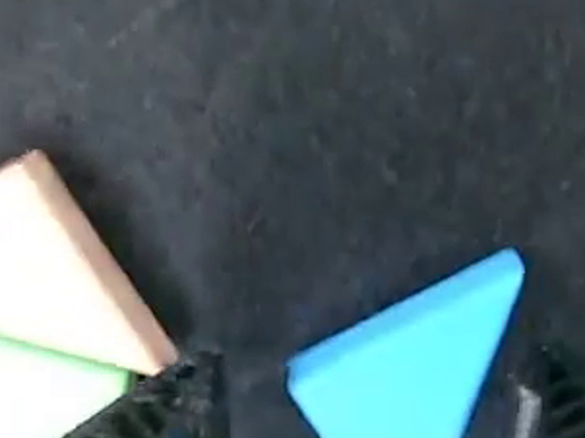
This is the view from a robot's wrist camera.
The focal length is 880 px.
- Find the depth of the light blue triangle located at column 413, row 378.
- Estimated at 117 mm.
- Give me the range from the camera to the tan triangle located at column 4, row 264.
- It's roughly 116 mm from the lens.
- what depth is point column 157, row 235 at
- The depth is 120 mm.
- Can you tell if point column 26, row 210 is more than 70 mm away from the camera?
- Yes
- the camera and point column 289, row 212 less than 70 mm apart?
- No
